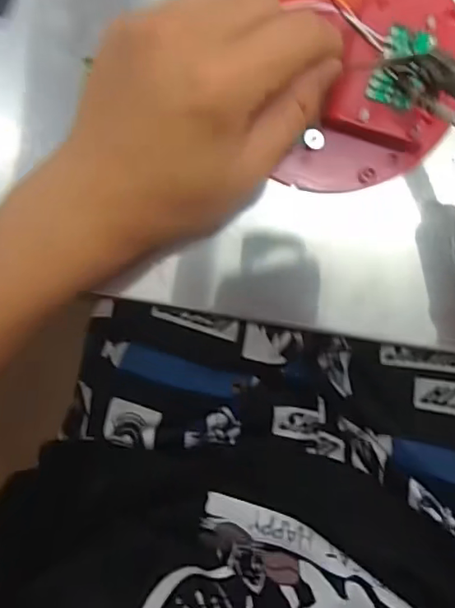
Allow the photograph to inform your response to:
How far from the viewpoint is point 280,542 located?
0.312 metres

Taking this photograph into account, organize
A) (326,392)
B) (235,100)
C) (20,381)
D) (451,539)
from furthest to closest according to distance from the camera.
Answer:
(20,381) → (326,392) → (451,539) → (235,100)

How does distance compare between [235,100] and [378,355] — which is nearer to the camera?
[235,100]

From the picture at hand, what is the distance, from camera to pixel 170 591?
12.73 inches

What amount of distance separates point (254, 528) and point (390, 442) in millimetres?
123

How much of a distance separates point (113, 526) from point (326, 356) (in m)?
0.200

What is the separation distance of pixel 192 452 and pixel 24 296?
0.187 meters

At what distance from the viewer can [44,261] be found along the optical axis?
0.220m

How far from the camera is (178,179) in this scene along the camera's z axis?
19.1 centimetres

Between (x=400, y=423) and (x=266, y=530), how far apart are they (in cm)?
12.9

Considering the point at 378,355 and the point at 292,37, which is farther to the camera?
the point at 378,355

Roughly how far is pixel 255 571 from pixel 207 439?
8.2cm

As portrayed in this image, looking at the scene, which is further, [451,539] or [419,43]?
[451,539]

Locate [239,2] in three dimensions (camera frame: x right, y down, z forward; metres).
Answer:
(0.005, -0.117, 0.179)

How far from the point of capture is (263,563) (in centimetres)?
32.7

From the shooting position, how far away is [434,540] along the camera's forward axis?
0.362m

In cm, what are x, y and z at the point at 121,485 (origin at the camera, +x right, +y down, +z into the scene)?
(-6.9, 11.2, 35.4)

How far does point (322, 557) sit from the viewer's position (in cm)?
30.8

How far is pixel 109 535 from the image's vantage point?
33.3 cm

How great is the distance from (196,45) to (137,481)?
283 mm

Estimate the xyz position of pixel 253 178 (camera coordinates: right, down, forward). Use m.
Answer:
(0.011, -0.055, 0.209)

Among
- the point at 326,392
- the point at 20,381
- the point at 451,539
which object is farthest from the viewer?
the point at 20,381

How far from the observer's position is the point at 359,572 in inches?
12.23
